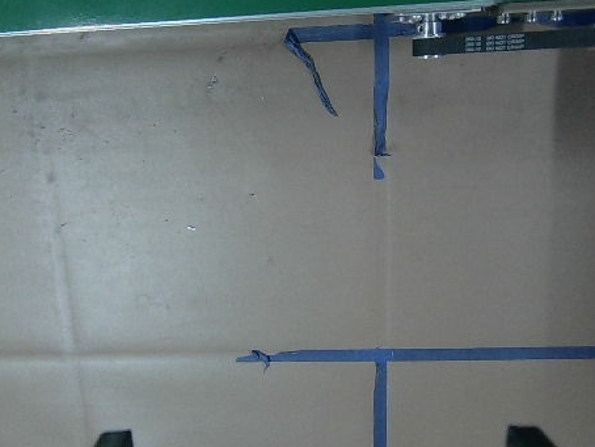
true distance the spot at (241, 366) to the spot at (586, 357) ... 10.3 in
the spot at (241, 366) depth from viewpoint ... 19.0 in
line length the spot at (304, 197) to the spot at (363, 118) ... 2.8 in
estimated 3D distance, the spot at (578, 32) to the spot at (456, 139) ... 4.3 in
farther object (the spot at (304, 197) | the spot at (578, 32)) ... the spot at (304, 197)
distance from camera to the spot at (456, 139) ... 17.0 in
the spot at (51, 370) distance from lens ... 19.3 in
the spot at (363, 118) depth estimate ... 17.0 in
